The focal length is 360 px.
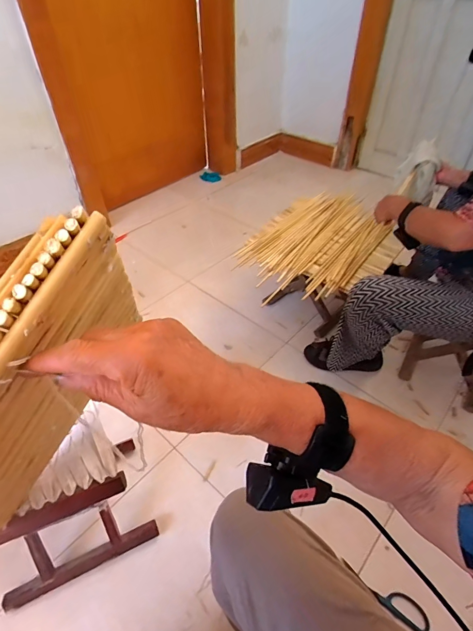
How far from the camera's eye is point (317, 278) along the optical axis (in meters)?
1.002

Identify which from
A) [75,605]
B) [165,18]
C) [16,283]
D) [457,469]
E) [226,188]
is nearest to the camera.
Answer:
[16,283]

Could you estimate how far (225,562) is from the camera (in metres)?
0.431

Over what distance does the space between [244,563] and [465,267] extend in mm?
713

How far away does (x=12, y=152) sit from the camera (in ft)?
3.883

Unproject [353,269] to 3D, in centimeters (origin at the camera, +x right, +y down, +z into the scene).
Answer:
(32.4, -12.7, 98.4)

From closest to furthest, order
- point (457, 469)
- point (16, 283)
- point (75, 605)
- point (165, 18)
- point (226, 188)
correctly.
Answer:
point (16, 283)
point (457, 469)
point (75, 605)
point (165, 18)
point (226, 188)

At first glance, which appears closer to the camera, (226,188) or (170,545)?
(170,545)

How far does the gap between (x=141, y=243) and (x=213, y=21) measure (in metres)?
0.961

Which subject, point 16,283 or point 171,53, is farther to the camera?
point 171,53

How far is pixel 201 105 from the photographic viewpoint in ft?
5.663

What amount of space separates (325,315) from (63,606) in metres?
0.967

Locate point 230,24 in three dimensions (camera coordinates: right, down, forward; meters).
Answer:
(-0.025, -1.207, 1.474)

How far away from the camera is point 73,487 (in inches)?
22.68

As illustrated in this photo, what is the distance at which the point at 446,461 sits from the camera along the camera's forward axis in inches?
10.81

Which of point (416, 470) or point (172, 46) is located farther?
point (172, 46)

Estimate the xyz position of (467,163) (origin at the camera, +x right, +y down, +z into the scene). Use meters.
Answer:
(1.064, -0.702, 1.638)

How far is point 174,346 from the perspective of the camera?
0.223 metres

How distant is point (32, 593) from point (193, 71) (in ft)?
6.260

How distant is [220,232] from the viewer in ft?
5.685

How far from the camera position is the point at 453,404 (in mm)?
929

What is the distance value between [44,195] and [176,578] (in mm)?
1276

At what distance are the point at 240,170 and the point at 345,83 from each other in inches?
24.92
